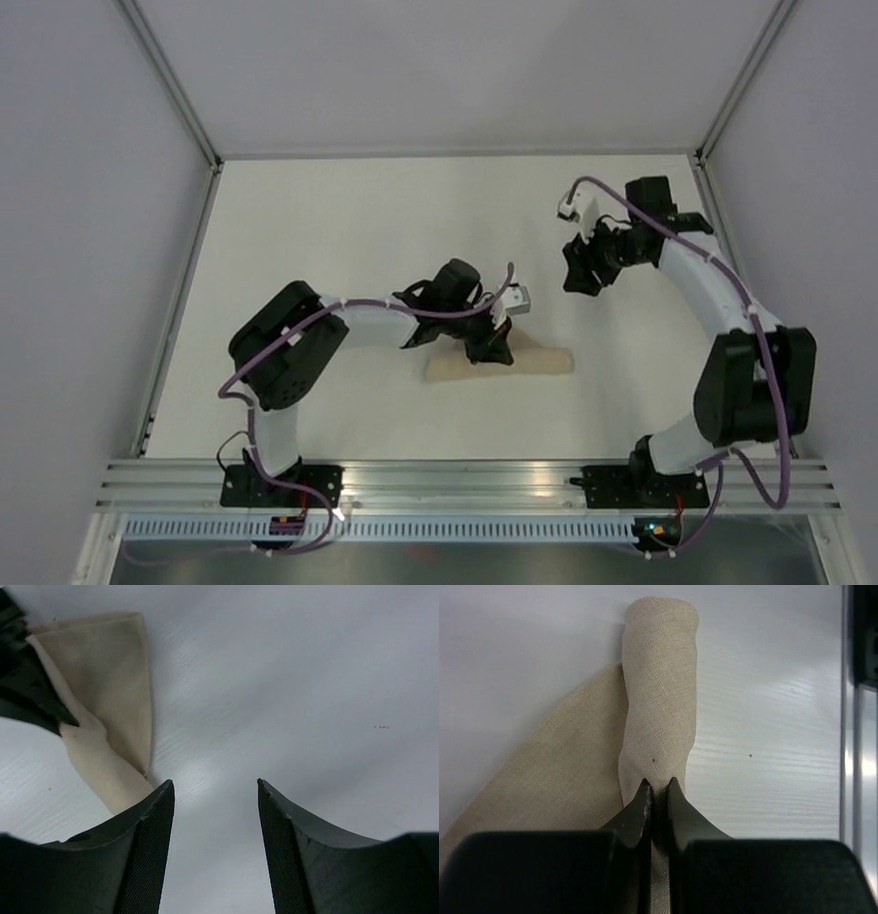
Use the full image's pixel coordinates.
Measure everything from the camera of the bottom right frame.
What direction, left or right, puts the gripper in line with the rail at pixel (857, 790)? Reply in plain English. Right, no doubt.
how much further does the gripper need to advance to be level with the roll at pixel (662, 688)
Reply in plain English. Around 3.9 cm to go.
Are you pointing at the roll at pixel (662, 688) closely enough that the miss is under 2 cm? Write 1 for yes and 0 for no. 0
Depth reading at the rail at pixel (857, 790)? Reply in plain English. About 23.2 cm.
